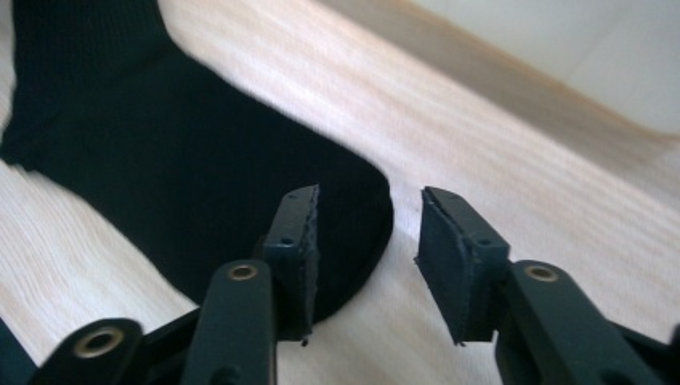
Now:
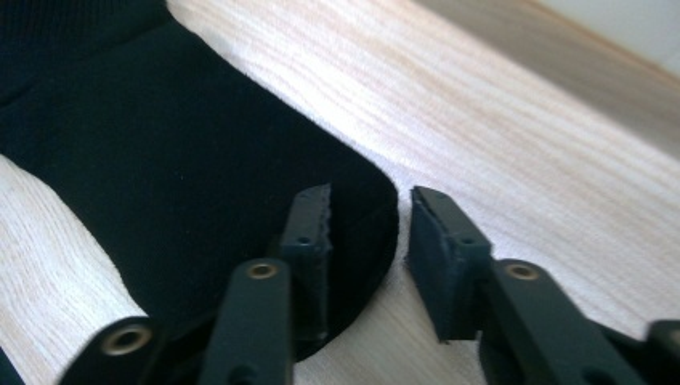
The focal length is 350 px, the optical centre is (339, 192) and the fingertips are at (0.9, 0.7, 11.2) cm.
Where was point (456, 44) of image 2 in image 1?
[410, 68]
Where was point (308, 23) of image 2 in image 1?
[287, 50]
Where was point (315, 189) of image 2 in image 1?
[302, 190]
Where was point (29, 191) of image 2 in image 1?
[43, 201]
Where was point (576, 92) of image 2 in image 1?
[504, 105]
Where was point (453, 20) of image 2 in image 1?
[406, 49]
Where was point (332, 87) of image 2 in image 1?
[309, 104]
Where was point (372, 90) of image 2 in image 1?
[342, 106]
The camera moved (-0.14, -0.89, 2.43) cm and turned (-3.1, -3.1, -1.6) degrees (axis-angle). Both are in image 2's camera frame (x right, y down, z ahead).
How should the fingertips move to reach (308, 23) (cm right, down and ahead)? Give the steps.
Match in image 1: (287, 50)
Lens distortion: small
With the camera's turn undone = (287, 50) rotated by (3.1, 3.1, 1.6) degrees = (310, 27)
Parallax in y = 27 − 23 = 4 px, too small to triangulate
Estimated depth ≈ 14.3 cm
Right of the camera = (x − centre x) × depth / focal length = (308 − 339) × 14.3 / 350 = -1.3 cm
Down from the camera = (y − centre y) × depth / focal length = (23 − 192) × 14.3 / 350 = -6.9 cm
Offset = (right, down, depth) − fingertips = (-1.3, -6.9, 14.3) − (0.9, 0.7, 11.2) = (-2.2, -7.6, 3.1) cm
Between the fingers? no
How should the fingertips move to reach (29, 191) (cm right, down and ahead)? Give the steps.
Match in image 1: (43, 201)
Lens distortion: small
With the camera's turn undone = (43, 201) rotated by (3.1, 3.1, 1.6) degrees = (74, 174)
Parallax in x = 74 − 29 = 45 px
Pixels from centre = 74 − 339 = -265 px
Depth = (focal length × move right − pixels from centre × move ahead) / parallax = (350 × (-0.14) − (-265) × 2.43) / 45 = (-49 − (-643.95)) / 45 = 594.95 / 45 = 13.2 cm
Right of the camera = (x − centre x) × depth / focal length = (29 − 339) × 13.2 / 350 = -11.7 cm
Down from the camera = (y − centre y) × depth / focal length = (191 − 192) × 13.2 / 350 = 0.0 cm
Offset = (right, down, depth) − fingertips = (-11.7, 0.0, 13.2) − (0.9, 0.7, 11.2) = (-12.6, -0.7, 2.0) cm
Between the fingers? no
